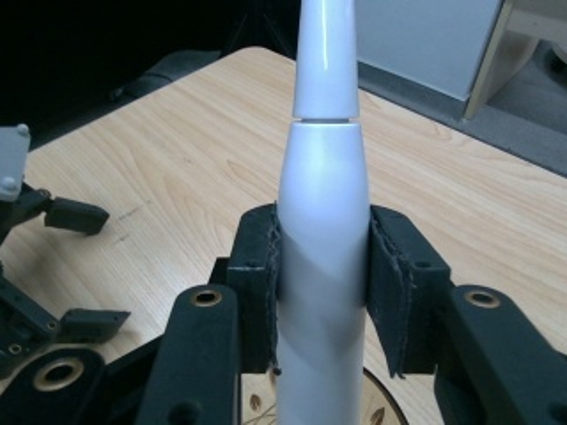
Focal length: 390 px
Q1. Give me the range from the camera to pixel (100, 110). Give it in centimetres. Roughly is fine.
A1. ~142 centimetres.

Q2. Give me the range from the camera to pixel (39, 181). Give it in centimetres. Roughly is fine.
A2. ~35 centimetres.

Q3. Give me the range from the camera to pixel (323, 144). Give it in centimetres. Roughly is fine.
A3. ~9 centimetres.

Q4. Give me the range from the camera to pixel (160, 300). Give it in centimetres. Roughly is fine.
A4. ~26 centimetres.

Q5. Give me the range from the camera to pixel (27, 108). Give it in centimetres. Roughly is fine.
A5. ~124 centimetres.

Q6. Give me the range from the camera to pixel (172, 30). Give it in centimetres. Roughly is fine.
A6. ~146 centimetres.

